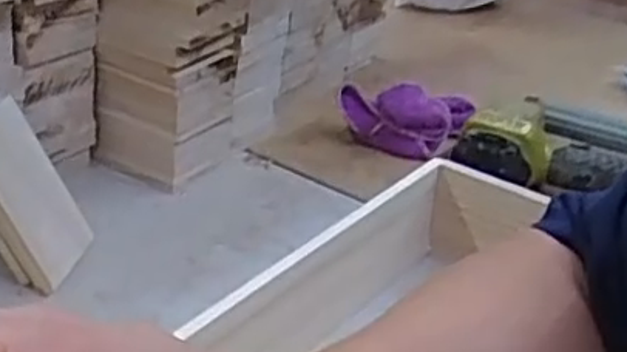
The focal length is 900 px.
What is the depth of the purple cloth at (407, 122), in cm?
81.9
